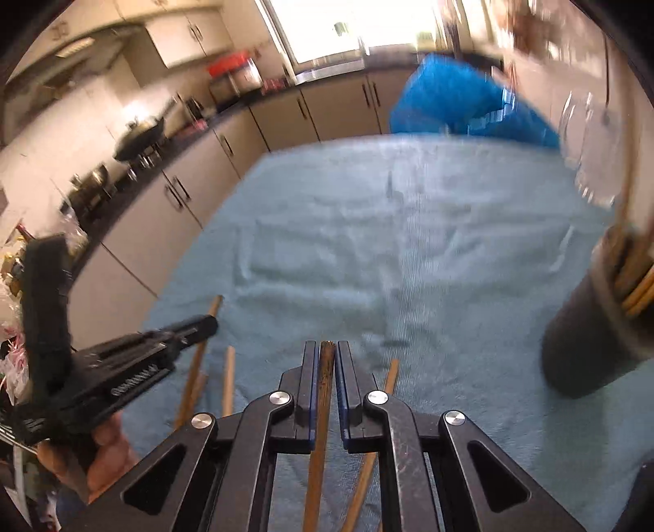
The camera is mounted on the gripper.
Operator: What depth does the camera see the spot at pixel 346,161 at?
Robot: 37 cm.
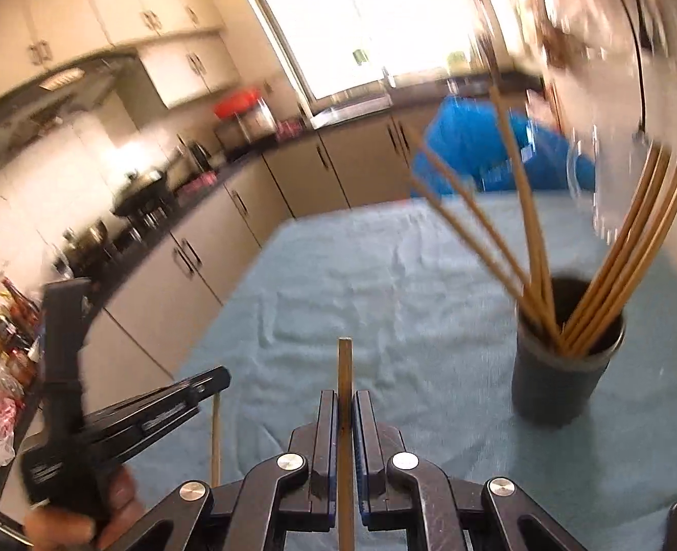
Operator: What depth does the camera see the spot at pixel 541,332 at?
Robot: 18 cm.
